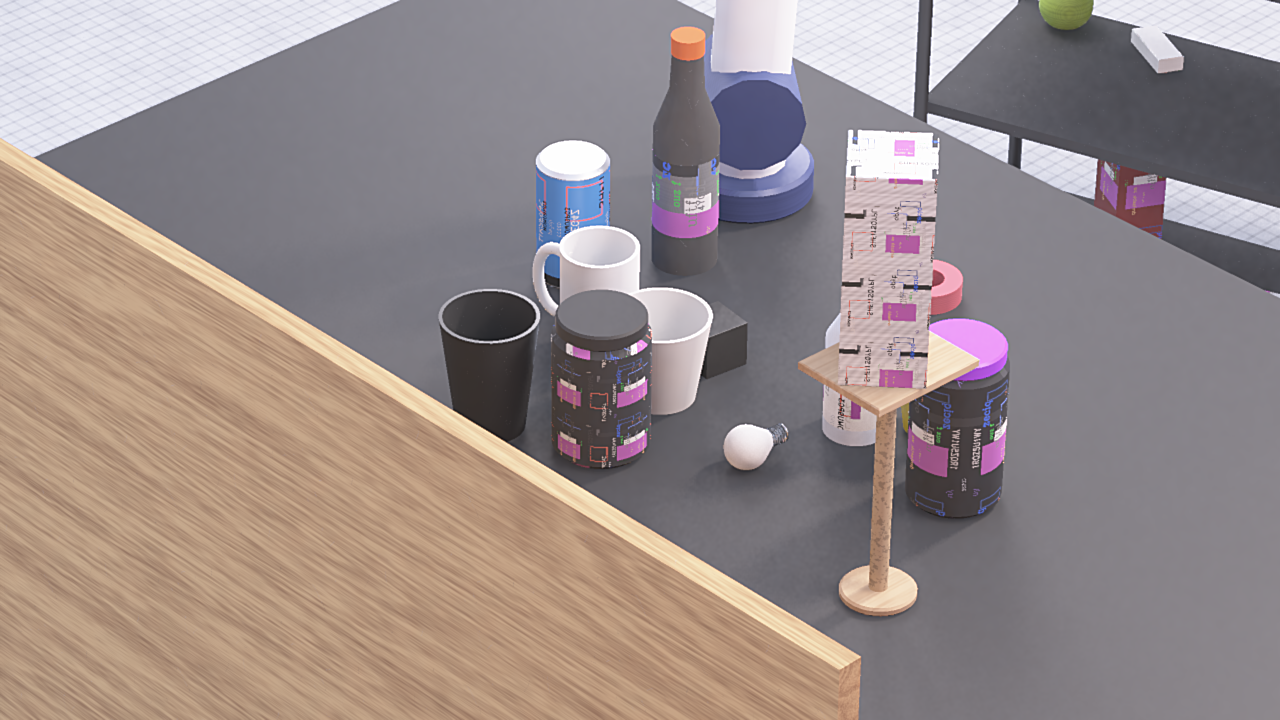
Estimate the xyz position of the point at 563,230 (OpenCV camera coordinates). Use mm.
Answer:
(-68, -115, 3832)

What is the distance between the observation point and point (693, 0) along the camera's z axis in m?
5.878

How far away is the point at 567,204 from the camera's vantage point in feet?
12.523

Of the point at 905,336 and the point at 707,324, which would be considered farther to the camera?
the point at 707,324

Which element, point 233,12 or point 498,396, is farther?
point 233,12

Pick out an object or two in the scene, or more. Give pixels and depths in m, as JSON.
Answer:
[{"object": "jar", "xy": [961, 429], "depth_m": 3.520}, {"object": "bulb", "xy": [752, 444], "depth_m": 3.610}]

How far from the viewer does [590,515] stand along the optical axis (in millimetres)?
2883

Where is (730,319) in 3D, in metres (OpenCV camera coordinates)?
(0.079, -0.035, 3.751)

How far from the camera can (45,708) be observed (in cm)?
355.8

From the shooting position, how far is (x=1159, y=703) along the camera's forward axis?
11.046 ft

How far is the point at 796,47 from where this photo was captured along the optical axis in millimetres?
5769

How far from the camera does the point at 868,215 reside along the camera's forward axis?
3246 mm

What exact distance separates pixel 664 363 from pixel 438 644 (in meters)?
0.640

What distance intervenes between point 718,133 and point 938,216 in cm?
26.3

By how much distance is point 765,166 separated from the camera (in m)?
3.948

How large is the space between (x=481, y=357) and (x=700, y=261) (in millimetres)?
354

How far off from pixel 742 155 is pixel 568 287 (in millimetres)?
295

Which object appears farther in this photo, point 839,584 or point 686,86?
point 686,86
